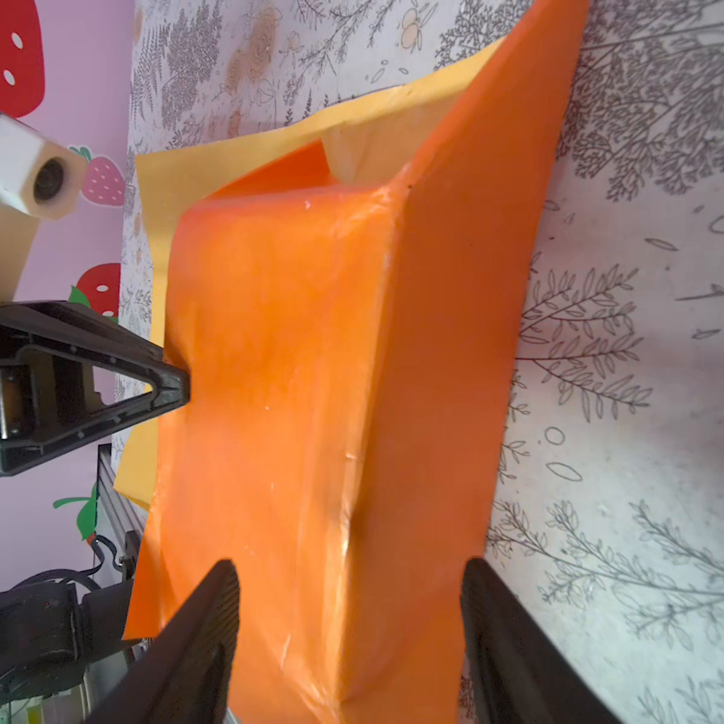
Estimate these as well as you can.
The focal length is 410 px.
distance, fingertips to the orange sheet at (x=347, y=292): 0.069 meters
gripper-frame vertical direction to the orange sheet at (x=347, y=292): up
